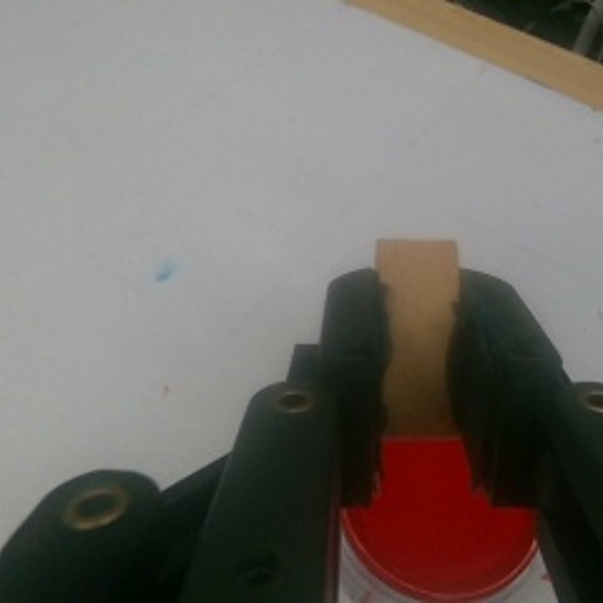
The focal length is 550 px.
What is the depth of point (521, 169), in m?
0.323
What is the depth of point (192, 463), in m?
0.203
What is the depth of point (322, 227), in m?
0.279
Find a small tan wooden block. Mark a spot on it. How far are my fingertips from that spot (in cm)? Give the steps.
Where the fingertips would meet: pixel (414, 333), depth ≈ 11.2 cm
Small tan wooden block: pixel (418, 267), depth ≈ 10.1 cm
Forward = object depth − fingertip depth = 10.1 − 11.2 = -1.1 cm
Right of the fingertips ≈ 0.0 cm
Down from the fingertips ≈ -1.3 cm
Distance = √(forward² + right² + down²) = √((-1.1)² + 0.0² + (-1.3)²) = 1.7 cm
